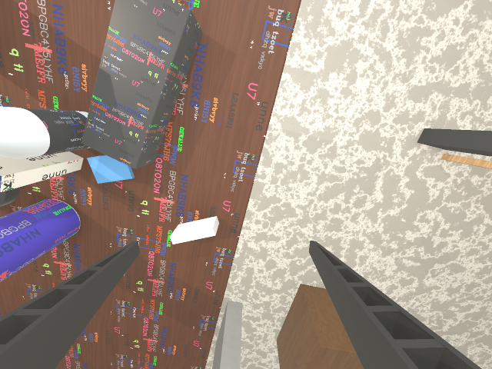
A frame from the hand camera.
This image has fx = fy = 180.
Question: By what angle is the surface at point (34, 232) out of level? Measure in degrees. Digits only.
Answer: 90

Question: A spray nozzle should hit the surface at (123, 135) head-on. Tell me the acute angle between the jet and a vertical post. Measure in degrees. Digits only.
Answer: 0

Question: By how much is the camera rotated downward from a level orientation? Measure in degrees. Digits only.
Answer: 71

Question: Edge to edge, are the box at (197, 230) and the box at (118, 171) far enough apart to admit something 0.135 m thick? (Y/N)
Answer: N

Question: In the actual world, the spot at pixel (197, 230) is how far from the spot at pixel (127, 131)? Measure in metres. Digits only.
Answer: 0.150

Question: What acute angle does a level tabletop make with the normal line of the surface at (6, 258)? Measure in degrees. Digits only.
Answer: 0

